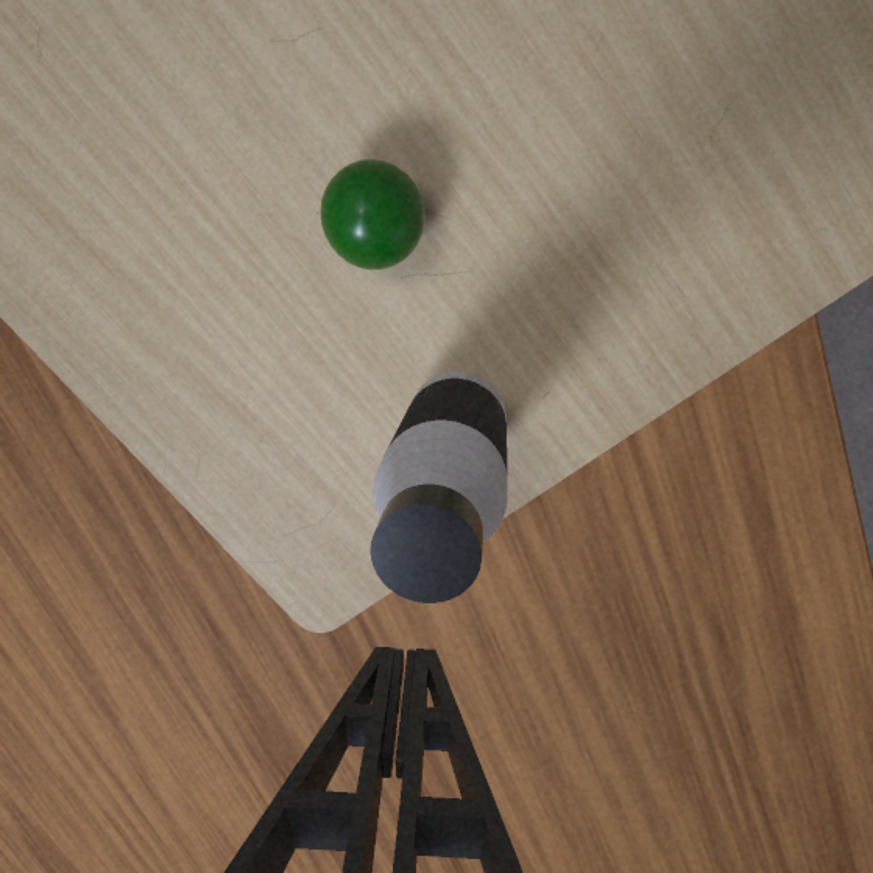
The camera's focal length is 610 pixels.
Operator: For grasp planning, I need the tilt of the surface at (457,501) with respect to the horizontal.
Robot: 88 deg
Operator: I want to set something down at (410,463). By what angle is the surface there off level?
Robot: 70 deg
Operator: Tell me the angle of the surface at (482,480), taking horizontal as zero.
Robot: 70 deg
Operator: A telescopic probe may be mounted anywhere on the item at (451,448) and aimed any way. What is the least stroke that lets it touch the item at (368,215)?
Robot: 50 mm
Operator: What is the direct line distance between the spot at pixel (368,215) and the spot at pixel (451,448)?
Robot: 91 mm
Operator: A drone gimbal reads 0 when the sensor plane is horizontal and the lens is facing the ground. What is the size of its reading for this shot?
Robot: 20 deg
